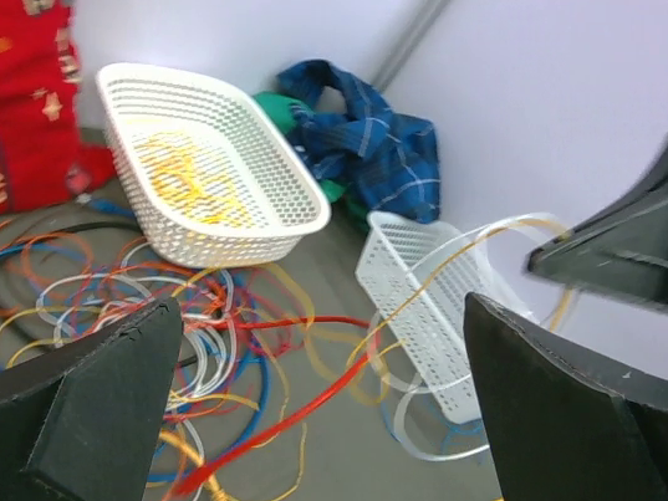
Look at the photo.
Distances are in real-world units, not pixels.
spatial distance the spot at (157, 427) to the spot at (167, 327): 0.026m
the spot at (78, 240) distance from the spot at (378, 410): 0.400m
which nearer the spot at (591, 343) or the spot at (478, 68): The spot at (591, 343)
